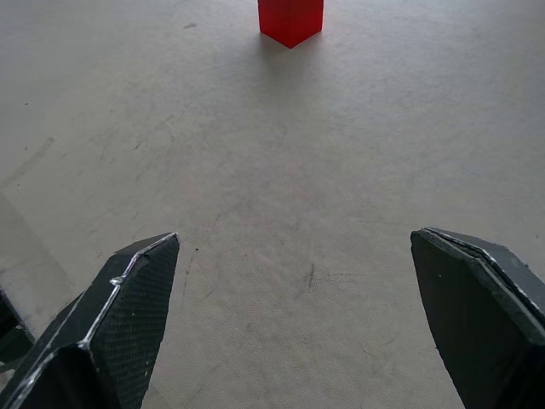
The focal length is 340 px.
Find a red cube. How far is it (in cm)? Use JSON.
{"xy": [290, 20], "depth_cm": 21.2}
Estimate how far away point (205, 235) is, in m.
0.152
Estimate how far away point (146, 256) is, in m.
0.080
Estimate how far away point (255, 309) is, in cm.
13.2
